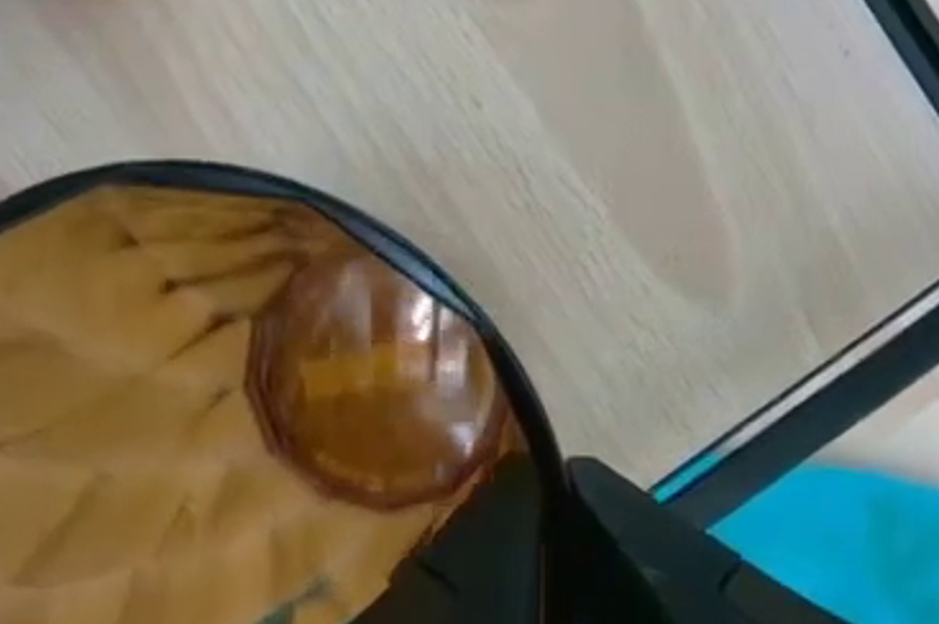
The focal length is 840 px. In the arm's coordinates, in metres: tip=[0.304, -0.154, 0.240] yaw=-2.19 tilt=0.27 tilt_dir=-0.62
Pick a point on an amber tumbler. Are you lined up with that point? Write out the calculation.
Amber tumbler: pixel (85, 453)
Spot straight below the gripper: (533, 386)
Error right in the picture ~ -0.065 m
Error up in the picture ~ 0.004 m
Picture right, in the arm's axes = (cos(yaw), sin(yaw)) = (cos(-2.19), sin(-2.19)) = (-0.580, -0.814)
Picture up, in the arm's axes = (-sin(yaw), cos(yaw)) = (0.814, -0.580)
Move = error right * picture right + error up * picture up = -0.065 * (-0.580, -0.814) + 0.004 * (0.814, -0.580) = (0.041, 0.051) m
New position = tip + move = (0.304, -0.154) + (0.041, 0.051) = (0.345, -0.103) m
Length of the move = sqrt(0.041**2 + 0.051**2) = 0.065 m
Lined up (within 0.02 m)? 0.065 >= 0.02, so no
